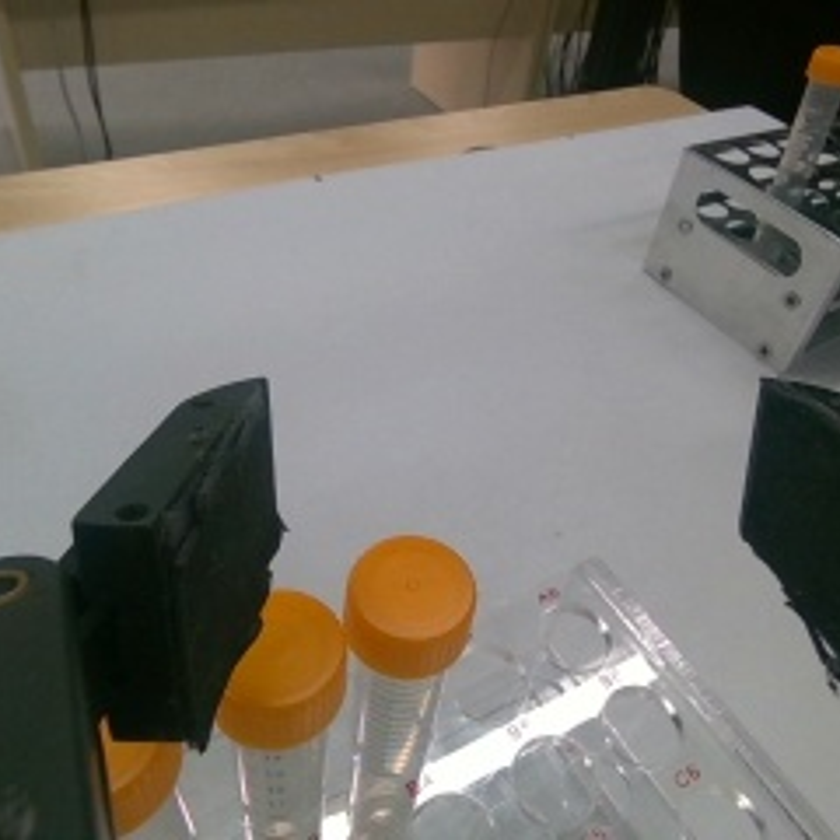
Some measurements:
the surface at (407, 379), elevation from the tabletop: 0.0 inches
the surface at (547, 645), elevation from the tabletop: 2.7 inches
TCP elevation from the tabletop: 5.5 inches
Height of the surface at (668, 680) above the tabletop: 2.8 inches
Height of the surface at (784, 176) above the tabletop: 2.9 inches
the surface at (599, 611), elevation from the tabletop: 2.8 inches
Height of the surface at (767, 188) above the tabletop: 2.8 inches
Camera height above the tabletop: 8.7 inches
